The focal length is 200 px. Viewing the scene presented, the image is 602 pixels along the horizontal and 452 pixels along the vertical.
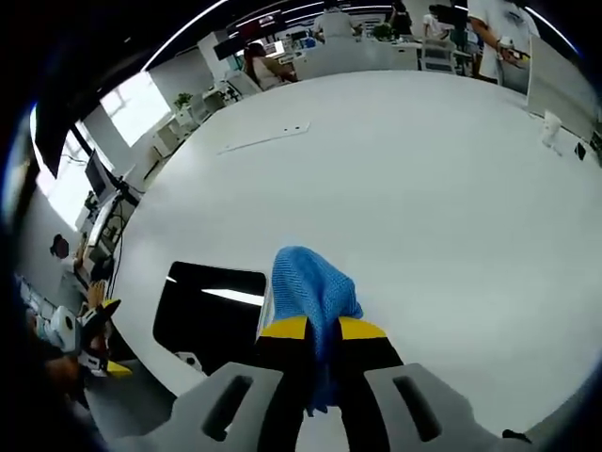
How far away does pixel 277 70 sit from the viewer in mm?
1531

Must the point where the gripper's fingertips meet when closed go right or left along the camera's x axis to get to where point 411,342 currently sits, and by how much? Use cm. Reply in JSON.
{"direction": "right", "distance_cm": 8.7}

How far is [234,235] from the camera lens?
11.59 inches

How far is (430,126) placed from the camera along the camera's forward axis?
0.332m

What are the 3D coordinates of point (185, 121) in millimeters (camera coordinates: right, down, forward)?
(-2563, -2206, 2994)

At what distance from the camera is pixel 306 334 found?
87 mm

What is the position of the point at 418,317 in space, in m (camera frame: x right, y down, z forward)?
(0.108, 0.090, 0.166)

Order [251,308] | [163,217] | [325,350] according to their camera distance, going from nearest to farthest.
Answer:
[325,350]
[251,308]
[163,217]

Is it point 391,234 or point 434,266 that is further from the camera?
point 391,234

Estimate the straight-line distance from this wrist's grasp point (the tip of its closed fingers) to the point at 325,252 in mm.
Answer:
112

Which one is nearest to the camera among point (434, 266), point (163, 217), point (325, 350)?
point (325, 350)

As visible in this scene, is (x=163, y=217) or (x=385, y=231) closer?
(x=385, y=231)

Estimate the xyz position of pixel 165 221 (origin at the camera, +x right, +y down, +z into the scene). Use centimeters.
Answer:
(-36.5, -1.8, 39.6)

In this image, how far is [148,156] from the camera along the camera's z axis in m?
3.564

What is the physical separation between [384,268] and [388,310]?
47 mm

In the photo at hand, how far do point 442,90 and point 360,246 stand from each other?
661mm

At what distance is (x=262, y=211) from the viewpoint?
1.008 ft

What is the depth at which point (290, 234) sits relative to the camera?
0.268 meters

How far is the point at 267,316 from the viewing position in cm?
20.4

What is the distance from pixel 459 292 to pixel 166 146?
17.984ft

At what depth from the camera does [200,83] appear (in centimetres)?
376.5

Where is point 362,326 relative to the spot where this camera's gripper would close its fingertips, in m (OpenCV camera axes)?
(0.015, -0.006, -0.038)

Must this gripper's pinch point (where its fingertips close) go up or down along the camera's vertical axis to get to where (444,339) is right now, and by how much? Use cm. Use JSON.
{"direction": "down", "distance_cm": 5.6}

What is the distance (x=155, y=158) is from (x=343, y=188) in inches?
225.54

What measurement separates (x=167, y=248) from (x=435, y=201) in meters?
0.492

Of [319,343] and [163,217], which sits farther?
[163,217]

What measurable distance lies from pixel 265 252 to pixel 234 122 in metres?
0.627
